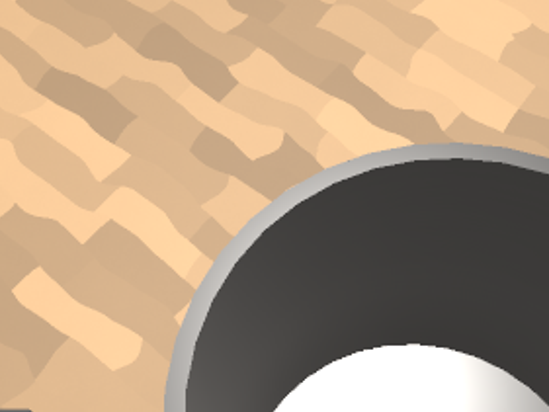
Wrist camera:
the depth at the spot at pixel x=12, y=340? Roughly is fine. 9 inches, roughly.
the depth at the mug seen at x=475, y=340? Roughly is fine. 8 inches, roughly.
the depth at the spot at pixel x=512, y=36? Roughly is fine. 11 inches, roughly.
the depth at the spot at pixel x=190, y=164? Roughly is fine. 10 inches, roughly.
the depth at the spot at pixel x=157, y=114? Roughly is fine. 10 inches, roughly.
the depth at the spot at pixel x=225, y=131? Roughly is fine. 10 inches, roughly.
